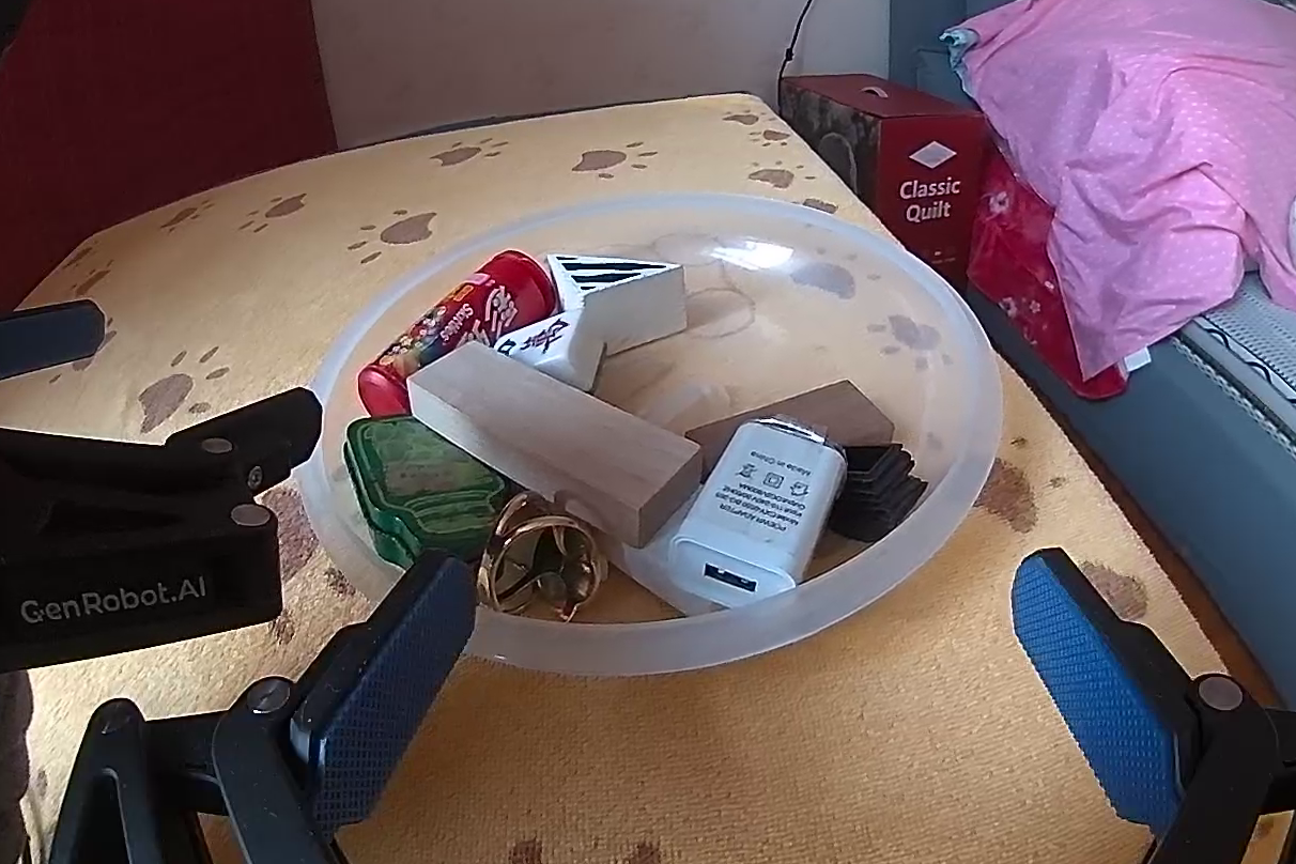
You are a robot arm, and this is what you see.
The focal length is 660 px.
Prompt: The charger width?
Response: 30 mm

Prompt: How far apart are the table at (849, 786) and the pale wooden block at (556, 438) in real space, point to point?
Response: 112 mm

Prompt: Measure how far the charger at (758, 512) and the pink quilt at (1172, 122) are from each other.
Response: 1077 mm

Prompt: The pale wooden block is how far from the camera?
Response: 168 mm

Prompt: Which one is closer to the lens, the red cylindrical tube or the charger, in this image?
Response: the charger

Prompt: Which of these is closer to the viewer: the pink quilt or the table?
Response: the table

